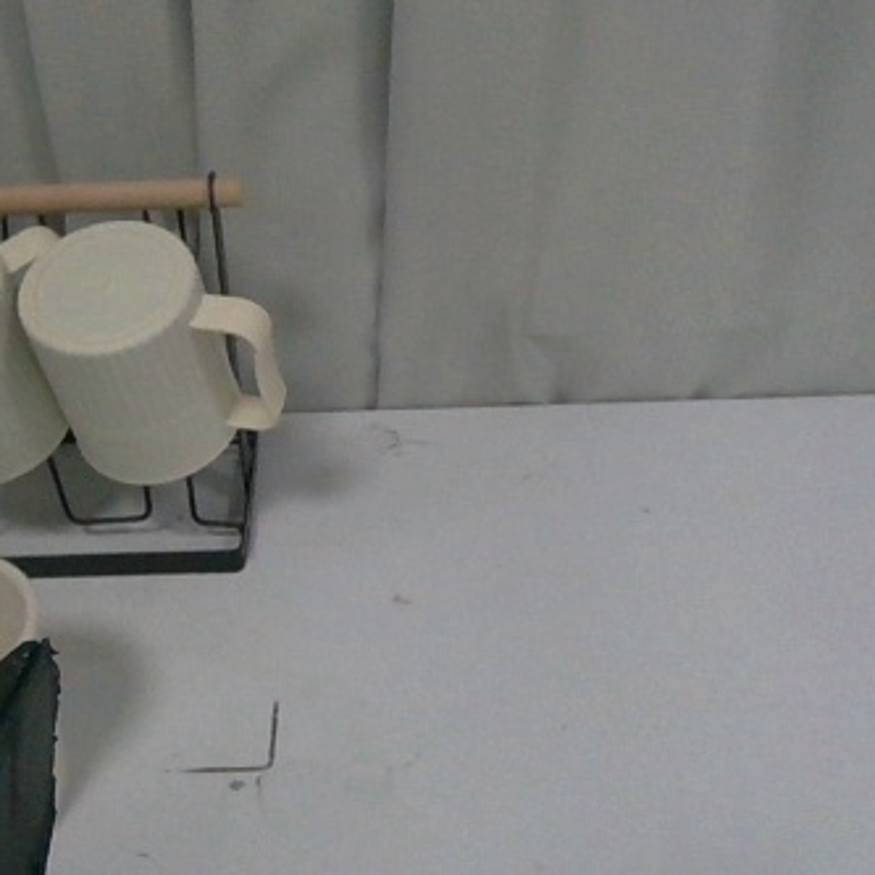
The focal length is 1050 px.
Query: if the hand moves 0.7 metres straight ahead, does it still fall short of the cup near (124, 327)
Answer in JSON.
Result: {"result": false}
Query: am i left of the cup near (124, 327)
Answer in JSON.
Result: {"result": false}
